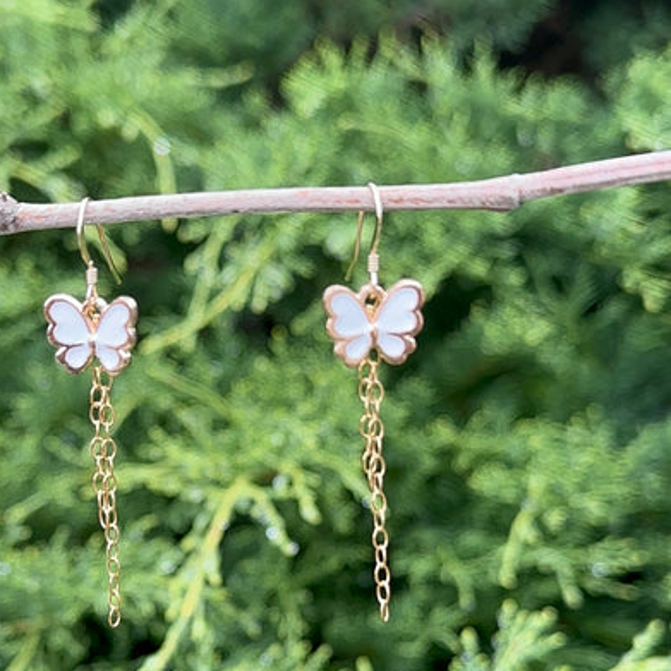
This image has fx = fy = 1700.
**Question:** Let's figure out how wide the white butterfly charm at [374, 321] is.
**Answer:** Approx. 0.5 inches.

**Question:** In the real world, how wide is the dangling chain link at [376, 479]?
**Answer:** Approx. 0.1 inches.

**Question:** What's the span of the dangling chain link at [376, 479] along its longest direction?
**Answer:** Approx. 1.6 inches.

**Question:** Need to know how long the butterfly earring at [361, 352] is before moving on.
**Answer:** Approx. 2.5 inches.

